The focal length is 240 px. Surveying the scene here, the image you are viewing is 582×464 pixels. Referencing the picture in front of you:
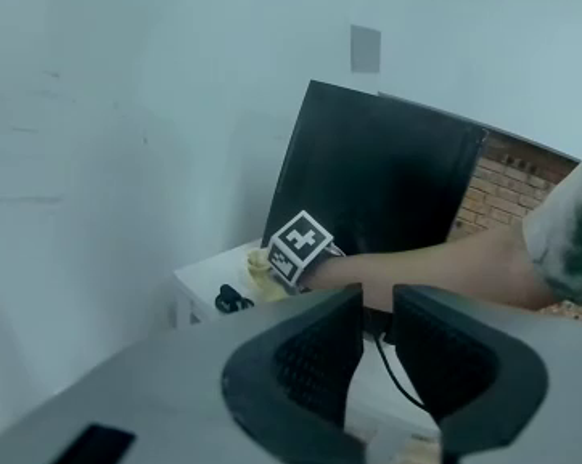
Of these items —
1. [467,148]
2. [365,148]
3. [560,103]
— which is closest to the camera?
[467,148]

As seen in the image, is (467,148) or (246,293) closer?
(467,148)

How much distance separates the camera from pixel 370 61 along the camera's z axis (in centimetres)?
89.1

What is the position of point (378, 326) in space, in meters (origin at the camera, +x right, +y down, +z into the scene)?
(0.167, 0.203, 0.486)

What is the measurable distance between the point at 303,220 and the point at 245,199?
0.513 m

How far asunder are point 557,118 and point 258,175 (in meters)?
1.323

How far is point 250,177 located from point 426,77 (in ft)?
2.996

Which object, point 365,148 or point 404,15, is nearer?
point 365,148

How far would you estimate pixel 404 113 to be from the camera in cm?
35.1

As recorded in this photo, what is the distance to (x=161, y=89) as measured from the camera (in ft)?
1.487

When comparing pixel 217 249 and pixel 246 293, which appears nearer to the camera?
pixel 246 293

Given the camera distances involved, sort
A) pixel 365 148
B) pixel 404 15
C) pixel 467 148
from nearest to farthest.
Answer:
pixel 467 148, pixel 365 148, pixel 404 15

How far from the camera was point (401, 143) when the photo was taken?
1.208 ft

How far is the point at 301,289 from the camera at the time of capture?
1.325 feet

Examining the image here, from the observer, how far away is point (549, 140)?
612 millimetres

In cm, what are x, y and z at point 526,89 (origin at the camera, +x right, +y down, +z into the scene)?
(101.4, -59.5, 59.5)

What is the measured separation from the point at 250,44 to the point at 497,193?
126.5cm

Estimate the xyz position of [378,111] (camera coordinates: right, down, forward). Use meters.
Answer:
(0.150, -0.216, 0.380)

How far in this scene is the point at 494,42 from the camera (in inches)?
23.76

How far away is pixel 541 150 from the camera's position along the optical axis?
2.366ft

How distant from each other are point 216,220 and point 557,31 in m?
1.679

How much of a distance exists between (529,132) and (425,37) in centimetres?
70.5

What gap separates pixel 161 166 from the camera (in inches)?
21.62
